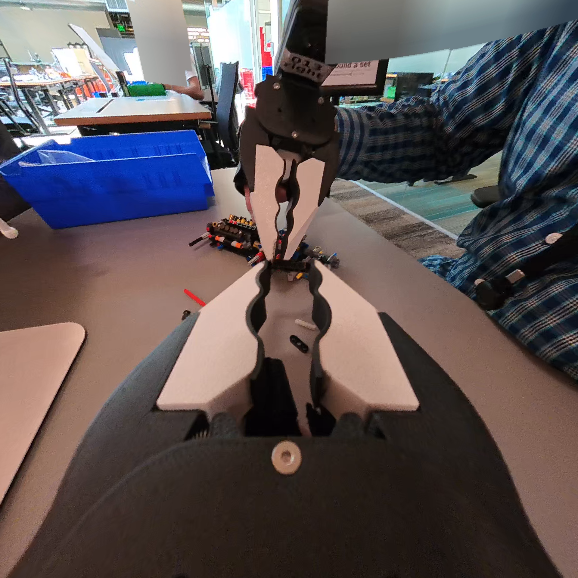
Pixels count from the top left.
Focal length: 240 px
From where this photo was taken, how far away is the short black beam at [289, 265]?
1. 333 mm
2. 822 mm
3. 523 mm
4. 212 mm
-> 4. 212 mm
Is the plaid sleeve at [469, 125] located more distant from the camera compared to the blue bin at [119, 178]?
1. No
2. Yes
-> 1. No
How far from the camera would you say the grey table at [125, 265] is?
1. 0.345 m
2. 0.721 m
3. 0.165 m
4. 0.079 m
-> 1. 0.345 m
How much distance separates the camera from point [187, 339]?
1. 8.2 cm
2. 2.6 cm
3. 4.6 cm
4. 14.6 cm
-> 1. 8.2 cm
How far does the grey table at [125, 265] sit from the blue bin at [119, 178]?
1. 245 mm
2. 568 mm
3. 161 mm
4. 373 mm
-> 3. 161 mm
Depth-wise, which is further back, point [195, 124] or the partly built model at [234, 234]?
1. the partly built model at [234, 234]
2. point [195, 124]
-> 2. point [195, 124]
